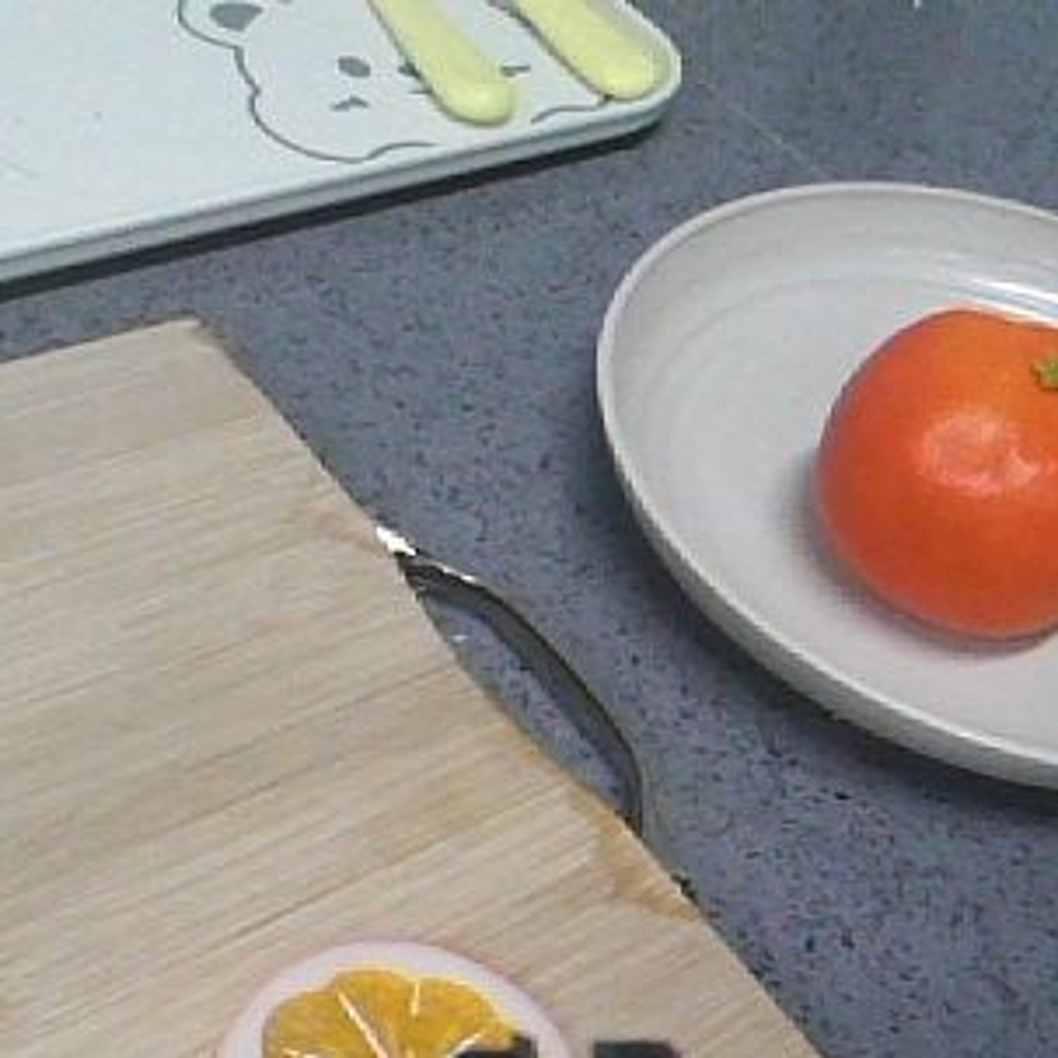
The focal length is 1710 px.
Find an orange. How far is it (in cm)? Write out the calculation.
Pixel: (982, 462)
Edge pixels: (914, 613), (1056, 328)
Span in the image = √((1056 - 914)² + (613 - 328)²) = 318 px
Physical span ≈ 6.8 cm
Distance from the camera = focal length · physical span / span in the image = 1710 · 6.8 / 318 = 36.6 cm
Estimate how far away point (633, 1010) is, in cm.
29.1
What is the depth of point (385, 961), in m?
0.285
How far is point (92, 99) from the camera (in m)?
0.452
